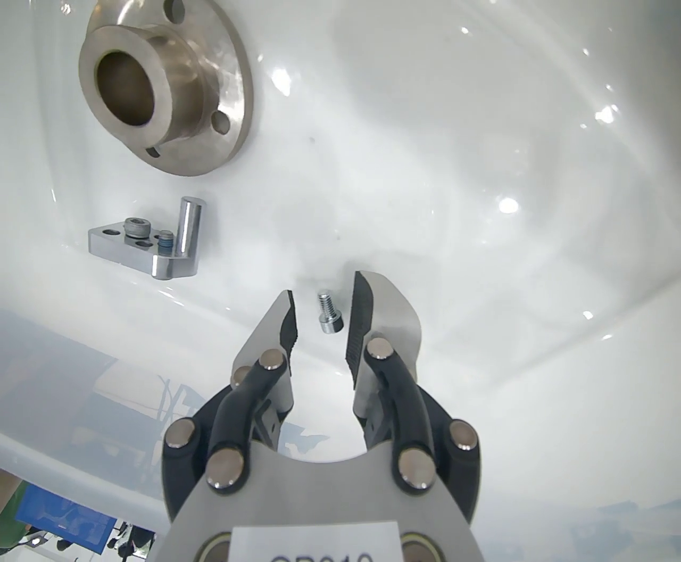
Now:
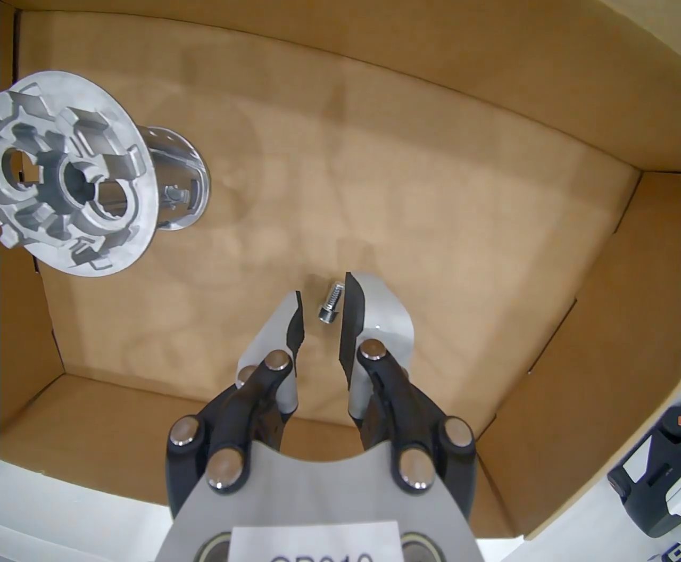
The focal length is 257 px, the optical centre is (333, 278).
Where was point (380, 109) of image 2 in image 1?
out of view
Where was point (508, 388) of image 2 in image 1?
out of view
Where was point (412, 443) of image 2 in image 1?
on the gripper
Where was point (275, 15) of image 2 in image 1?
out of view
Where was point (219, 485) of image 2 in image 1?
on the gripper
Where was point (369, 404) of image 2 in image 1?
on the gripper
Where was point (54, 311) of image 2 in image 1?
out of view
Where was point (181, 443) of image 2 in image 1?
on the gripper
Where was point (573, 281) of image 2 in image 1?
out of view
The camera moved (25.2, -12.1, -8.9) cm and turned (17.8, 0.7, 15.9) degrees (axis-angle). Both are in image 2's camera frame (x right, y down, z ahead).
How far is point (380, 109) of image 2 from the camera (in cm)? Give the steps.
Match in image 1: out of view, so can't triangulate
Depth ~ 11.0 cm
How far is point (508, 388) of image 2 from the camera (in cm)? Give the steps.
Match in image 1: out of view, so can't triangulate
Depth ~ 17.2 cm
